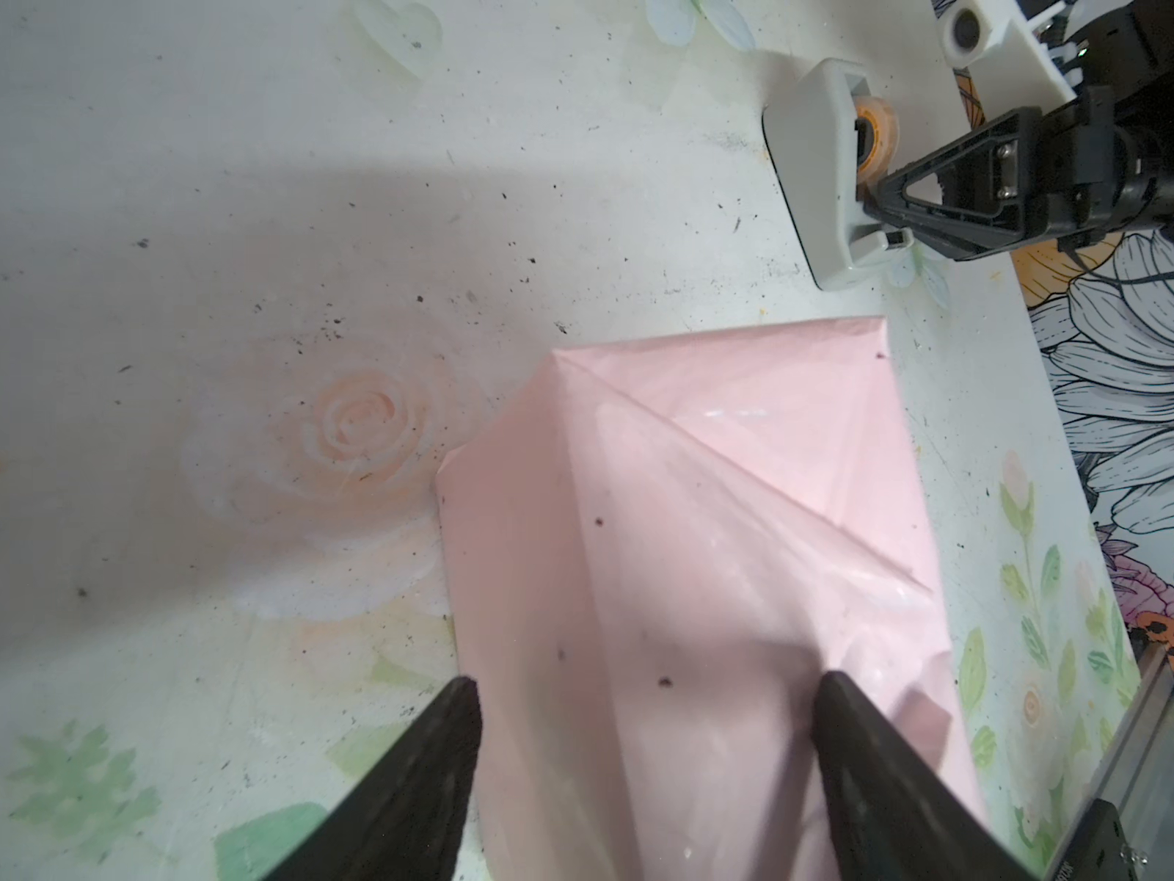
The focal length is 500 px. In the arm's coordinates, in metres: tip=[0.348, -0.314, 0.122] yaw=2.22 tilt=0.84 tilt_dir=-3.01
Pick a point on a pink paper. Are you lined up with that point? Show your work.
Pink paper: at (689, 545)
Spot straight below the gripper: (645, 710)
Error right in the image ≈ -0.004 m
Error up in the image ≈ 0.028 m
Image right, in the arm's axes = (cos(yaw), sin(yaw)) = (cos(2.22), sin(2.22)) = (-0.605, 0.797)
Image up, in the arm's axes = (-sin(yaw), cos(yaw)) = (-0.797, -0.605)
Move = error right × image right + error up × image up = -0.004 × (-0.605, 0.797) + 0.028 × (-0.797, -0.605) = (-0.020, -0.020) m
New position = tip + move = (0.348, -0.314) + (-0.020, -0.020) = (0.328, -0.334) m
Distance to move = √((-0.020)² + (-0.020)²) = 0.028 m
Lined up (within 0.02 m)? 0.028 ≥ 0.02, so no
